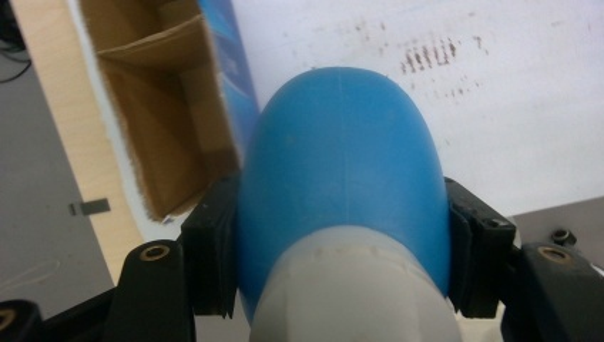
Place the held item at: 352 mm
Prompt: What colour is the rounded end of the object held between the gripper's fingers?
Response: Blue

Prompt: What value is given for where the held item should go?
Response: The value given is 352 mm.

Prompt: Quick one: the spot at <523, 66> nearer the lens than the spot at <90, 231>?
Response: yes

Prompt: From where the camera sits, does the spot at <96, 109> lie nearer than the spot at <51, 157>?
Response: yes

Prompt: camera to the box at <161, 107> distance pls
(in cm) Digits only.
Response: 34.5

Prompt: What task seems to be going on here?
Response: The gripper is holding a bottle-like item, seemingly to pick it up or move it.

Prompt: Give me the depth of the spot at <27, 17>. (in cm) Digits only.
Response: 42.5

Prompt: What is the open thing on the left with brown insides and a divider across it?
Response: It is an open cardboard box with compartments.

